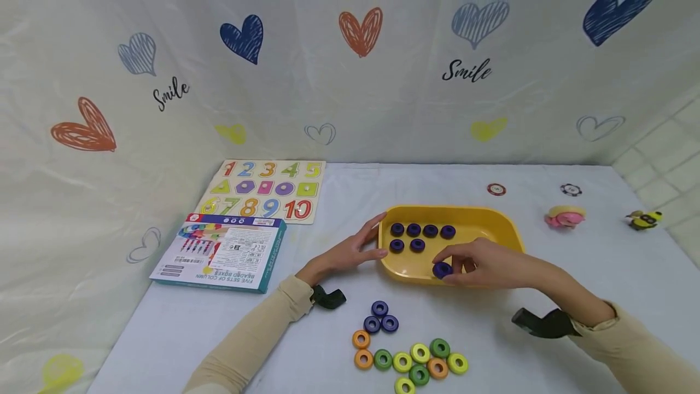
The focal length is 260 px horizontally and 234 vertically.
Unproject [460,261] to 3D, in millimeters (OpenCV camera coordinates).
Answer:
(185, 111, 400)

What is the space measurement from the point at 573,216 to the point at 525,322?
0.282 m

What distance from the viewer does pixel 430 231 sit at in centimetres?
52.4

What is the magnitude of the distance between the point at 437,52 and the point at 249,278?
22.55 inches

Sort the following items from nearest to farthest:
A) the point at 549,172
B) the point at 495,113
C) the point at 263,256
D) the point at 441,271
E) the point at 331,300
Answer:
1. the point at 441,271
2. the point at 331,300
3. the point at 263,256
4. the point at 495,113
5. the point at 549,172

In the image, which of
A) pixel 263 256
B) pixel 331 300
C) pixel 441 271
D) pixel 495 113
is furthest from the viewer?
pixel 495 113

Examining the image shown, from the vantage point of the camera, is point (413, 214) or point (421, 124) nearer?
point (413, 214)

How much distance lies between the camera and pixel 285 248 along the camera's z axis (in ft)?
1.804

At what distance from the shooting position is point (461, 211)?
0.500 meters

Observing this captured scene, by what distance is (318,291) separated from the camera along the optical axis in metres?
0.439

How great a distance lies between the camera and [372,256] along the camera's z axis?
44.3cm

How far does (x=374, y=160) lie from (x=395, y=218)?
0.237 metres

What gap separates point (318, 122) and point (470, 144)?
38.3 cm

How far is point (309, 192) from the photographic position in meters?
0.640

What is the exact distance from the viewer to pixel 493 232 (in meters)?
0.493

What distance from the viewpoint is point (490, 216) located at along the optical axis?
0.479m

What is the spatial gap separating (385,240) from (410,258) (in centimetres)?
6.3

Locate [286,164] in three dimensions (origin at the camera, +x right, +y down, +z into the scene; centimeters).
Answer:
(-15.2, -10.1, 71.3)

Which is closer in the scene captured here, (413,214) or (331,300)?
(331,300)

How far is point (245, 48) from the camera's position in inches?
19.19

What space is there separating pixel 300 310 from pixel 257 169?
0.437 m

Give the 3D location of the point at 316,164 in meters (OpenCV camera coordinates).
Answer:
(-0.071, -0.099, 0.709)
